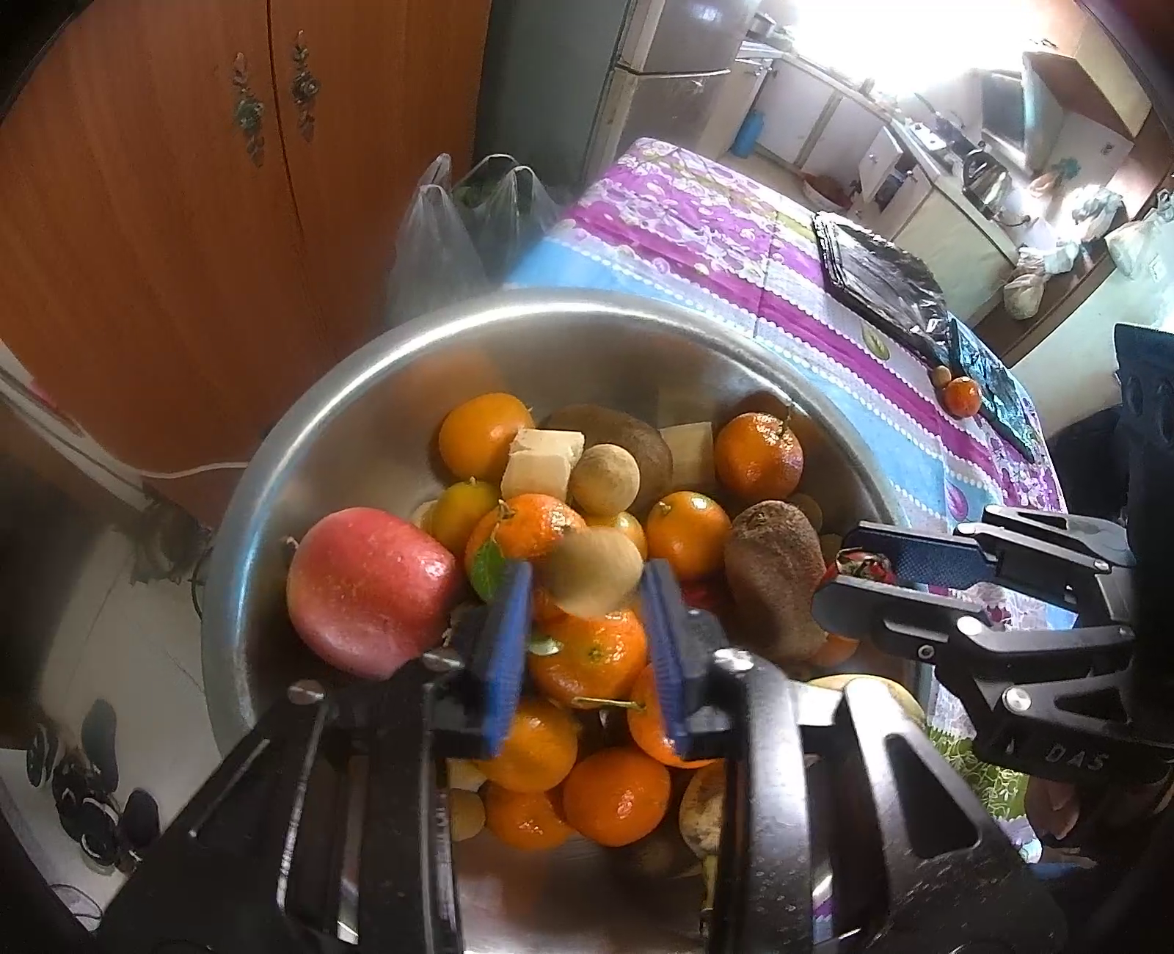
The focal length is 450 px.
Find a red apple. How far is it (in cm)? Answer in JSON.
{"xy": [367, 588], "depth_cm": 11.9}
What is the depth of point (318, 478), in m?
0.147
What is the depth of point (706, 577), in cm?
16.7
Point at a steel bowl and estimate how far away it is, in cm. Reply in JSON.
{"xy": [294, 470], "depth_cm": 13.7}
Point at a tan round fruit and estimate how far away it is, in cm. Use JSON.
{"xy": [591, 573], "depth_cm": 10.9}
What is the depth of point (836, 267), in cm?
39.0
